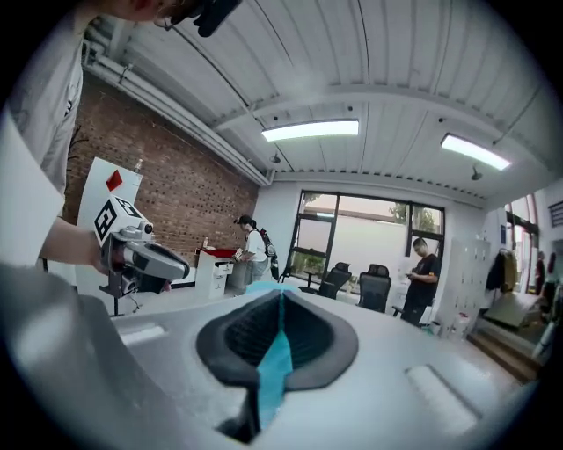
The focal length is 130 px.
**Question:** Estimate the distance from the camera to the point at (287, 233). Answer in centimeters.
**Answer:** 315 cm.

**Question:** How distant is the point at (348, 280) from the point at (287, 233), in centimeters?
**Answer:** 177 cm.

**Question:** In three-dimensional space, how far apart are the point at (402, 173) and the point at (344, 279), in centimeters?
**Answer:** 234 cm.

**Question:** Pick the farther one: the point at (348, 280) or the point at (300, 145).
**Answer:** The point at (348, 280).

